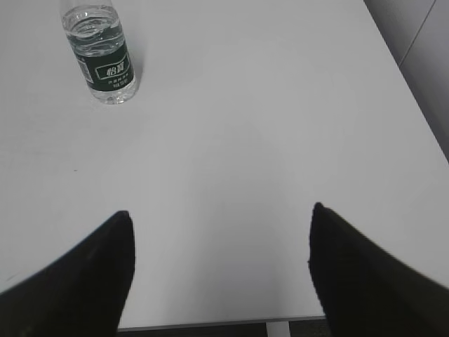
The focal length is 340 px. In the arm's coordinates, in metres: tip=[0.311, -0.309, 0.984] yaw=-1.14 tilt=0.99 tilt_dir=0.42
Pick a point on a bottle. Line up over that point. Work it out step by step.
Bottle: at (104, 59)
Spot straight below the gripper: (215, 318)
Gap right in the image ≈ -0.123 m
Gap up in the image ≈ 0.258 m
Image right, in the arm's axes = (cos(yaw), sin(yaw)) = (cos(-1.14), sin(-1.14)) = (0.418, -0.909)
Image up, in the arm's axes = (-sin(yaw), cos(yaw)) = (0.909, 0.418)
Move = gap right * image right + gap up * image up = -0.123 * (0.418, -0.909) + 0.258 * (0.909, 0.418) = (0.183, 0.220) m
New position = tip + move = (0.311, -0.309) + (0.183, 0.220) = (0.494, -0.089) m
Distance to move = sqrt(0.183^2 + 0.220^2) = 0.286 m
Lined up before moving (within 0.02 m)? 0.286 >= 0.02, so no
